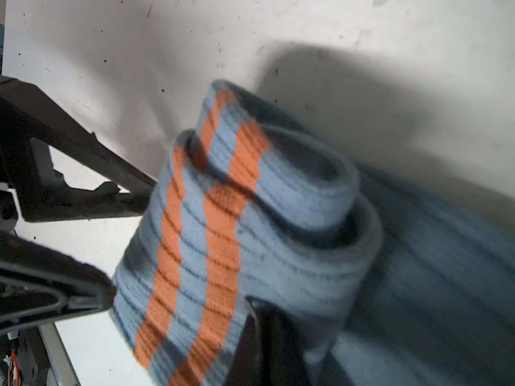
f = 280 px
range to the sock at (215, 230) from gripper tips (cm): 3.7
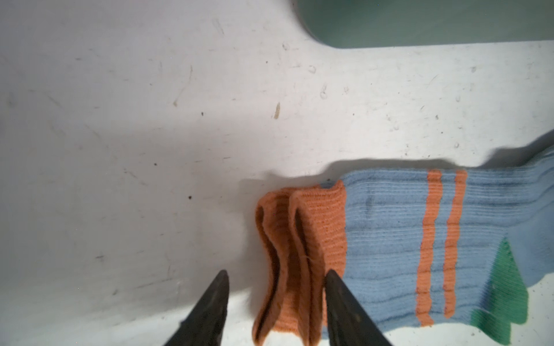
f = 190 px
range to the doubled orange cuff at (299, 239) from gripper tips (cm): 2.3
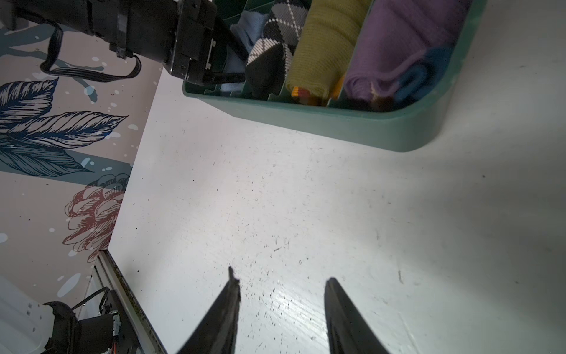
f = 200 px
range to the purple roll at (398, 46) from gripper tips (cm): 14.7
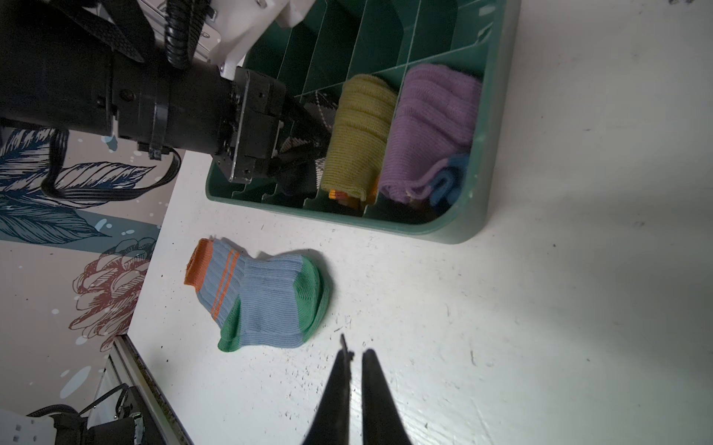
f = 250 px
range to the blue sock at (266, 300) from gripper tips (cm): 23.9
